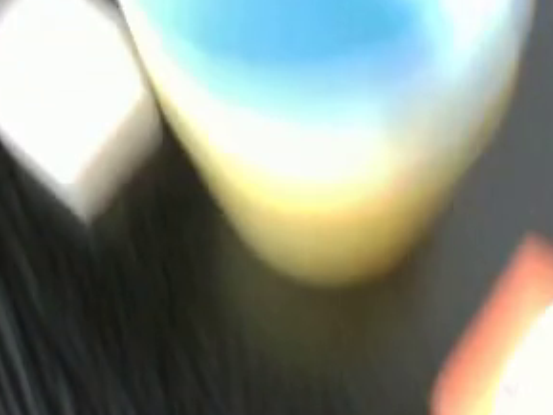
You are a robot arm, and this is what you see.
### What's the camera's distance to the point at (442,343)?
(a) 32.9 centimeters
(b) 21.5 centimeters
(a) 32.9 centimeters

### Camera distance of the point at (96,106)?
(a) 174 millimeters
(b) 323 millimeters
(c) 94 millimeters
(b) 323 millimeters

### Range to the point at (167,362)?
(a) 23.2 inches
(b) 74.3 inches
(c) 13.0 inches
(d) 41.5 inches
(c) 13.0 inches

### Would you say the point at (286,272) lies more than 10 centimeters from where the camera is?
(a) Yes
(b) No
(a) Yes

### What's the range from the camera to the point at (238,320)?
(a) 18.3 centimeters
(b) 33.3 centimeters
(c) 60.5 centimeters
(b) 33.3 centimeters

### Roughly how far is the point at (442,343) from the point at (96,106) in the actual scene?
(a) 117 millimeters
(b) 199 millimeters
(a) 117 millimeters

